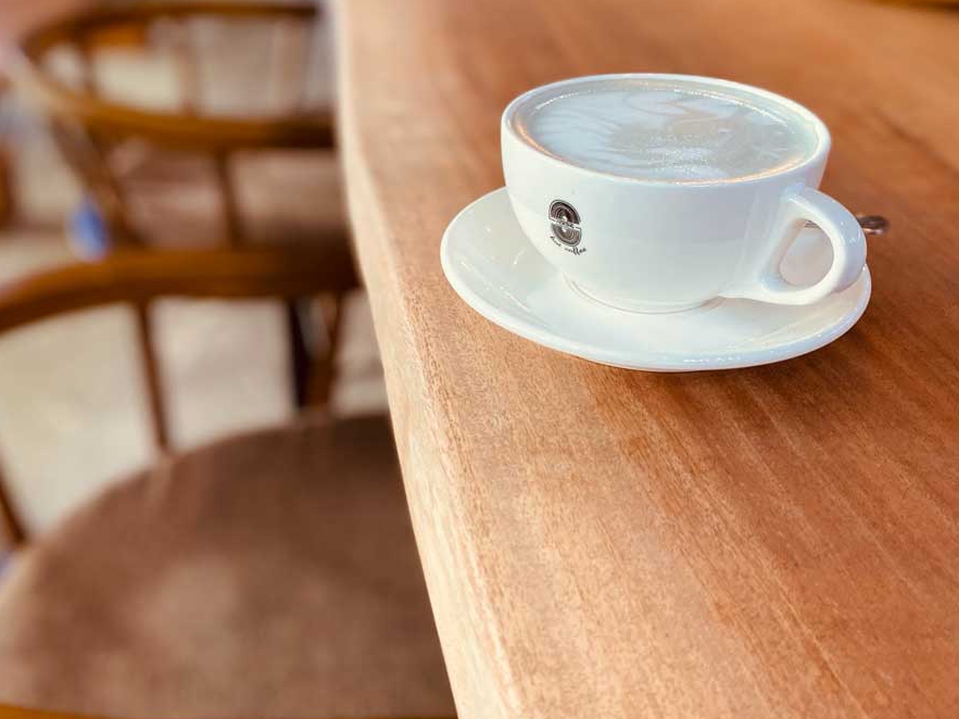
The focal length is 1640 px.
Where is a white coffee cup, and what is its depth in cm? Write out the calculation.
Position in the image: (673, 200)
Edges: (503, 156), (859, 229)
Size in the image = √((859 − 503)² + (229 − 156)²) = 363 px
Physical size ≈ 13.9 cm
Depth = focal length × physical size ÷ size in the image = 1640 × 13.9 ÷ 363 = 62.8 cm
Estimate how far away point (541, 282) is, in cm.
66.3
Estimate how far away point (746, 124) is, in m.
0.660
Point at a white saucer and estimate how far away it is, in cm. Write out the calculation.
Position in the image: (621, 330)
Edges: (444, 269), (850, 328)
Size in the image = √((850 − 444)² + (328 − 269)²) = 410 px
Physical size ≈ 16.1 cm
Depth = focal length × physical size ÷ size in the image = 1640 × 16.1 ÷ 410 = 64.4 cm
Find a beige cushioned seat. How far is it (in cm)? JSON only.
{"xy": [238, 645], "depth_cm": 92.3}
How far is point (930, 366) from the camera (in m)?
0.645
